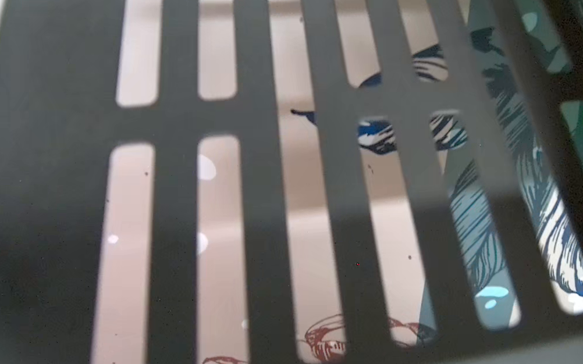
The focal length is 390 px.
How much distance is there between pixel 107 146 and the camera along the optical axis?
0.078m

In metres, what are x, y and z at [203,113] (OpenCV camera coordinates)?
(-0.016, -0.013, 0.080)

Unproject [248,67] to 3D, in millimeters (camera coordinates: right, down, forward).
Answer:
(-8, -22, 84)

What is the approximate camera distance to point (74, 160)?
76 millimetres

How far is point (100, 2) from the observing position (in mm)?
91

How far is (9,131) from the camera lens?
0.079 meters

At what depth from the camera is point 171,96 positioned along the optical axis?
82 mm

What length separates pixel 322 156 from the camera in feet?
0.243

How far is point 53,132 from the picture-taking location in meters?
0.079

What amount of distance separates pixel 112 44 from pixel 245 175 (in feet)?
0.130

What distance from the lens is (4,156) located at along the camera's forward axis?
76mm

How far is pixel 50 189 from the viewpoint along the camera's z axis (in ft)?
0.242

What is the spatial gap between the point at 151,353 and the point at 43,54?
0.059 m

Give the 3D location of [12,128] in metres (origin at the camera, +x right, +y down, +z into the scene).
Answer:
(-0.048, -0.009, 0.079)

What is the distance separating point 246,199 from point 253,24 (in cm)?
3.8
